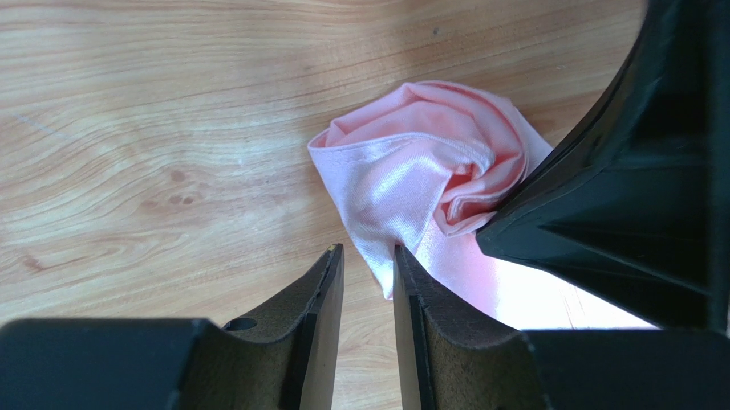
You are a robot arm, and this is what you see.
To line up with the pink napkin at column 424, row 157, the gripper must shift right.
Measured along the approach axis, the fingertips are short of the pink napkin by 22 mm.
